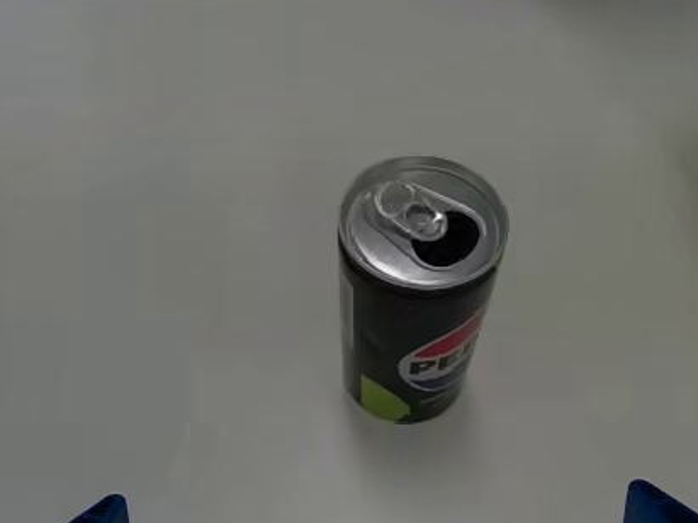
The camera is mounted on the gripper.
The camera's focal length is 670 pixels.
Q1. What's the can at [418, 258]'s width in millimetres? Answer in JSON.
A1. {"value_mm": 47}

